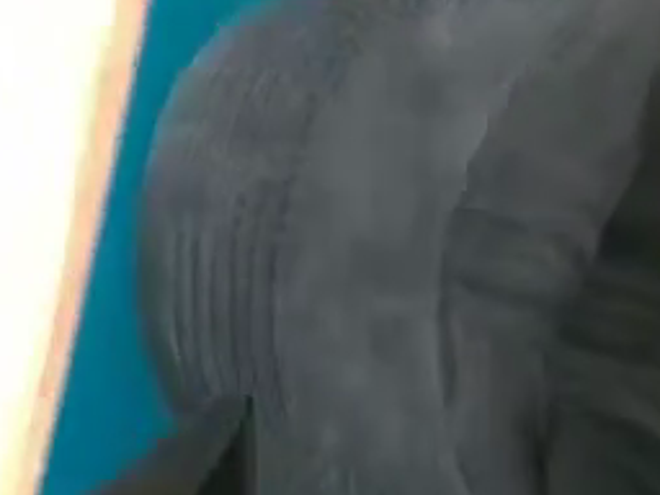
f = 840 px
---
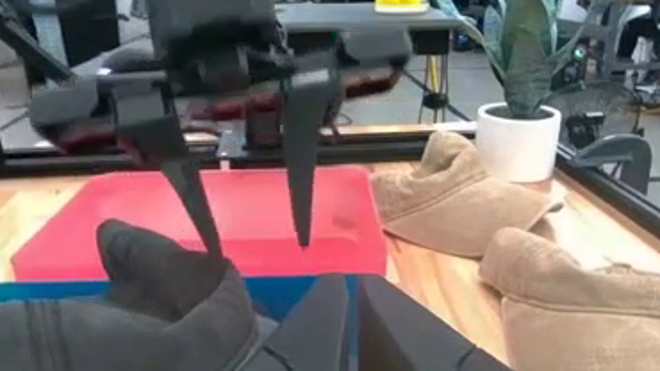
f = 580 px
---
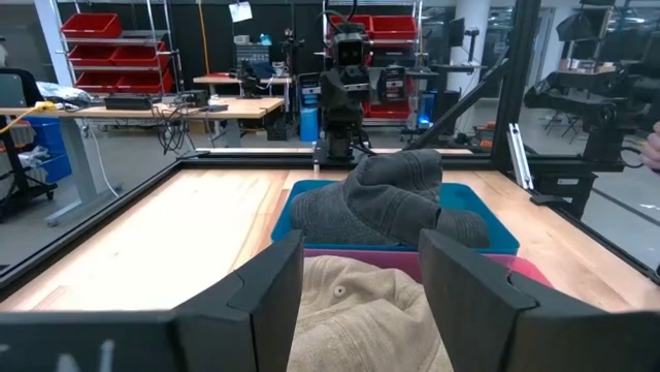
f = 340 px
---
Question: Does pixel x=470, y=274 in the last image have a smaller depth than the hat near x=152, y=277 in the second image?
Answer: yep

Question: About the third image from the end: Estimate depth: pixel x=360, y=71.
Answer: 5.9 inches

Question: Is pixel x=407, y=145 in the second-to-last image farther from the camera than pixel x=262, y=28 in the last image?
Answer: nope

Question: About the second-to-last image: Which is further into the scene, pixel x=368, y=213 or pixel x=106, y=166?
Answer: pixel x=106, y=166

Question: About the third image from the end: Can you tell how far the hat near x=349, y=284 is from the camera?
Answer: 5.5 inches

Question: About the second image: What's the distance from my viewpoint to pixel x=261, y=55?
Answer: 10.6 inches

